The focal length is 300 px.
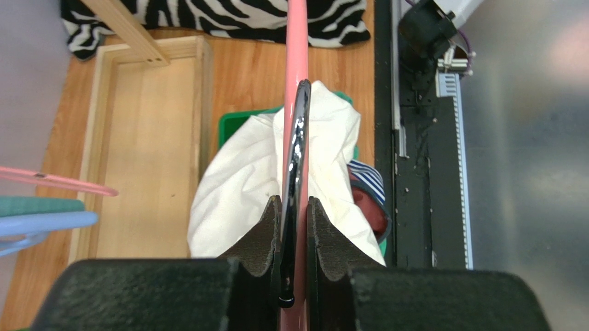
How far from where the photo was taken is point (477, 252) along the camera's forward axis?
516mm

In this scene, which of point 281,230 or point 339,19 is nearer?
point 281,230

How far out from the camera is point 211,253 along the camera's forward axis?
40.7cm

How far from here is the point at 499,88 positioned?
1.909 feet

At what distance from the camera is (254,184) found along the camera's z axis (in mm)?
393

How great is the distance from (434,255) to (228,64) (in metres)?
0.57

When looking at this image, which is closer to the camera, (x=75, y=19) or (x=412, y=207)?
(x=412, y=207)

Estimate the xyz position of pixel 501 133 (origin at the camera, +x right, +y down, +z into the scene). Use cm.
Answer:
(38.3, -6.7, 56.0)

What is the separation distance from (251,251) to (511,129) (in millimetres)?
641

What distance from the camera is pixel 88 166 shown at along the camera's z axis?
580 millimetres

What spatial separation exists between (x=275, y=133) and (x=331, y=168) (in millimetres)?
88

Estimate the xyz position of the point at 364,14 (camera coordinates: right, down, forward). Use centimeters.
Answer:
(14.4, -33.9, 65.1)

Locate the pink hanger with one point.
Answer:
(297, 41)

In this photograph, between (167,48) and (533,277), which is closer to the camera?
(533,277)

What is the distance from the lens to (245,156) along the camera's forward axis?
0.42m

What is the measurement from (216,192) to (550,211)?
56.9 centimetres

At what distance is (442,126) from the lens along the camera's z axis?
573 millimetres

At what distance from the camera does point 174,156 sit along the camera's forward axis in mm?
610
